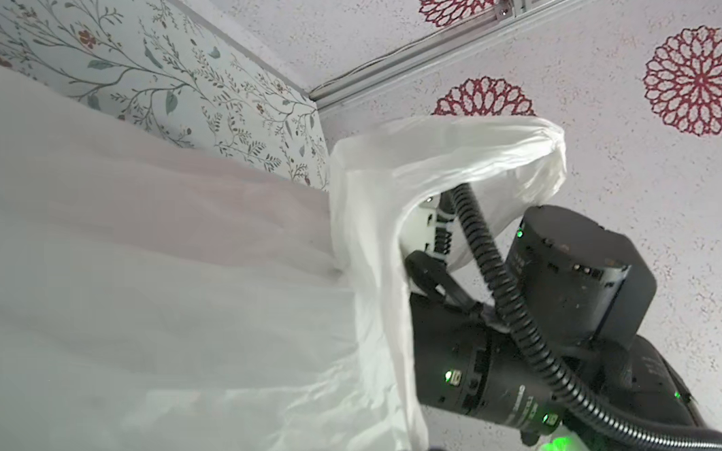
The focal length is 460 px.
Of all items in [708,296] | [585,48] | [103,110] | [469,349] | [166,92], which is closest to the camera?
[469,349]

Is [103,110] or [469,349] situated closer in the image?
[469,349]

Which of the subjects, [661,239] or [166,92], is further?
[661,239]

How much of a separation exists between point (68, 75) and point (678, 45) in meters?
0.82

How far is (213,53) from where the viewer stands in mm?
570

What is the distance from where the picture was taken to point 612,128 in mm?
714

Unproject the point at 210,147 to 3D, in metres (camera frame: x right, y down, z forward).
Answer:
(-0.152, -0.077, 0.506)

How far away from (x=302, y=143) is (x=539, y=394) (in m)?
0.55

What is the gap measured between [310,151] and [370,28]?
21.6 cm

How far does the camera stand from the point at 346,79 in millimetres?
853

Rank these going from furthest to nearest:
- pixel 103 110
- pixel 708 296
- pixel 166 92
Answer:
pixel 708 296
pixel 166 92
pixel 103 110

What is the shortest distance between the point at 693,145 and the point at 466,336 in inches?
26.38

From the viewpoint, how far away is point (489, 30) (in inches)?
30.35

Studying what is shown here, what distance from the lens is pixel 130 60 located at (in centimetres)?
44.6

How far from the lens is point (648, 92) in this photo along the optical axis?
2.276 feet

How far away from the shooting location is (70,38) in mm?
395

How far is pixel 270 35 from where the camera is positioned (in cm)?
70.5

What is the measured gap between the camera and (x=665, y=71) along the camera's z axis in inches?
26.91

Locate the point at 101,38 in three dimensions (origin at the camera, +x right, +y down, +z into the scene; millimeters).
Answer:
(-215, -150, 422)

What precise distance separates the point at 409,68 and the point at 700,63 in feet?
1.62

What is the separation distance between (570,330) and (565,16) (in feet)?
2.37

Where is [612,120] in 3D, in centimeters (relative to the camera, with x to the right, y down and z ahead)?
(42.8, -16.8, 71.5)

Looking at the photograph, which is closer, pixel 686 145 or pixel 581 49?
pixel 686 145
